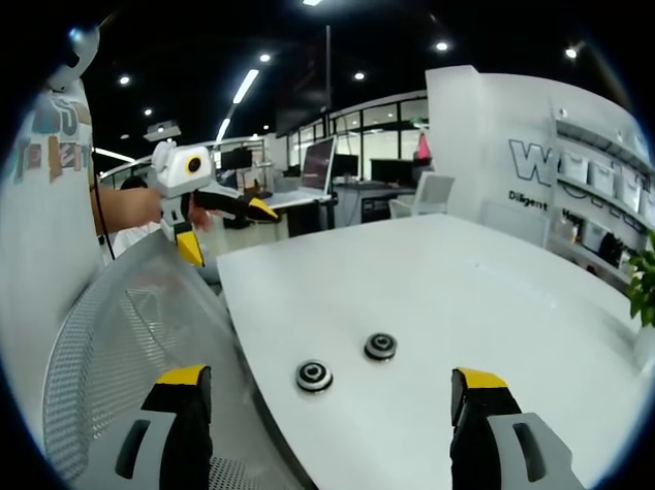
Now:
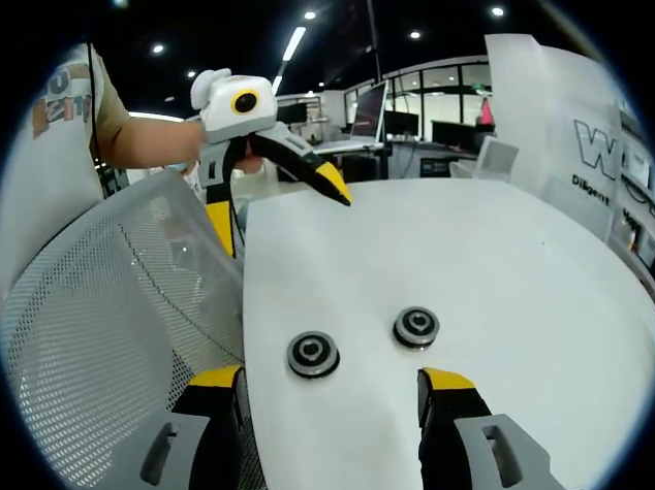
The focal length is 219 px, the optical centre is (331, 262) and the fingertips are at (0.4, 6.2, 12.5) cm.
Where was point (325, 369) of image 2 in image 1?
[325, 384]
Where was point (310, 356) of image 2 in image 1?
[313, 376]
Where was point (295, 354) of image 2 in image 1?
[302, 375]
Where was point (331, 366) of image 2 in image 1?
[328, 381]
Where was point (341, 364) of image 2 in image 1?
[335, 379]
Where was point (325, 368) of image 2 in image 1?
[325, 383]
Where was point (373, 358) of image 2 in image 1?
[356, 372]
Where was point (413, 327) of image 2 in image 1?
[379, 346]
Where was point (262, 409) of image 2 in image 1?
[286, 422]
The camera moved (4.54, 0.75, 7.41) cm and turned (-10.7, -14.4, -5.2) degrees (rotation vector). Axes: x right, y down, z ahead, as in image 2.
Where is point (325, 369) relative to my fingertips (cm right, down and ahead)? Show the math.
Match in image 1: (325, 384)
Lens distortion: noticeable, but triangulation still works here
Corrected for the turn = (325, 384) rotated by (10.7, 14.4, 5.2) degrees = (370, 338)
Shift in x = 370 - 325 = 45 px
Pixels from centre = 370 - 331 = 39 px
Depth = (focal length * move right - pixels from centre * move ahead) / shift = (219 * 4.54 - 39 * 7.41) / 45 = (994.26 - 288.99) / 45 = 705.27 / 45 = 15.7 cm
Right of the camera ≈ -0.5 cm
Down from the camera ≈ 8.4 cm
Offset = (right, down, depth) - fingertips = (-0.5, 8.4, 15.7) - (0.4, 6.2, 12.5) = (-0.9, 2.2, 3.2) cm
Between the fingers? no
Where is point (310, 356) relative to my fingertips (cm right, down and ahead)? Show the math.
Match in image 1: (313, 376)
Lens distortion: small
Corrected for the turn = (313, 376) rotated by (10.7, 14.4, 5.2) degrees = (360, 329)
Shift in x = 360 - 310 = 50 px
Pixels from centre = 360 - 331 = 29 px
Depth = (focal length * move right - pixels from centre * move ahead) / shift = (219 * 4.54 - 29 * 7.41) / 50 = (994.26 - 214.89) / 50 = 779.37 / 50 = 15.6 cm
Right of the camera ≈ -1.6 cm
Down from the camera ≈ 7.2 cm
Offset = (right, down, depth) - fingertips = (-1.6, 7.2, 15.6) - (0.4, 6.2, 12.5) = (-2.0, 1.0, 3.1) cm
Between the fingers? no
